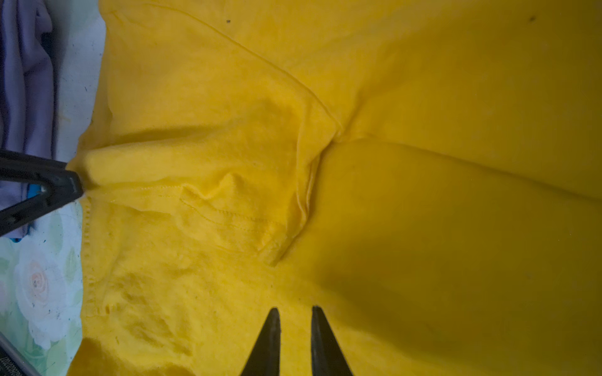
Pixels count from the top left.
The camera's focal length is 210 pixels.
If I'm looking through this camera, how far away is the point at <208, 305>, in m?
~0.143 metres
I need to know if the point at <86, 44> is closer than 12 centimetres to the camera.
no
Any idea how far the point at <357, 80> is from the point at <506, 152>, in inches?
~2.6 inches
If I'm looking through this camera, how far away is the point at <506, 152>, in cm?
~8.6 centimetres
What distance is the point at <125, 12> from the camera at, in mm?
~147 millimetres
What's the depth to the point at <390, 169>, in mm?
~102 millimetres
